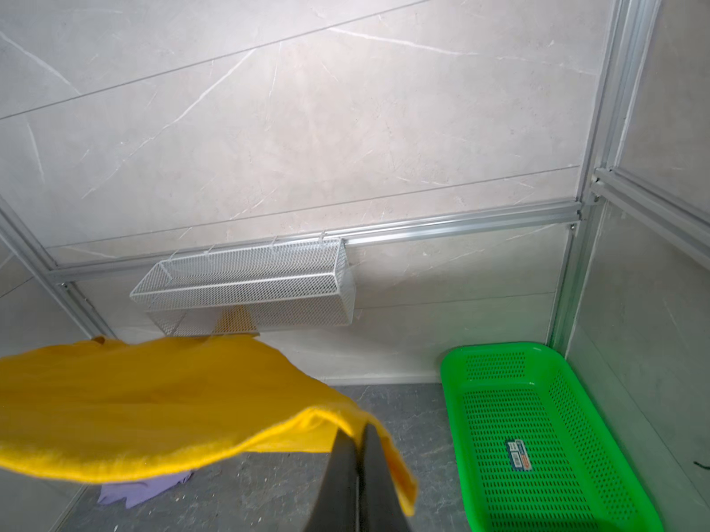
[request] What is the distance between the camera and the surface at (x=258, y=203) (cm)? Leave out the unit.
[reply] 57.0
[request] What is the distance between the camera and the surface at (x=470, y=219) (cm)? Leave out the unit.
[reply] 51.5
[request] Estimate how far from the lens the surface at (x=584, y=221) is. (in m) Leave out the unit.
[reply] 0.486
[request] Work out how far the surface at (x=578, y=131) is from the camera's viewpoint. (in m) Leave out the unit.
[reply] 0.422
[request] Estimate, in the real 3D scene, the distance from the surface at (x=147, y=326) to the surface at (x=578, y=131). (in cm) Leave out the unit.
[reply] 103.4
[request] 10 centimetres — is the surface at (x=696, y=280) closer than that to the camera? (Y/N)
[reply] N
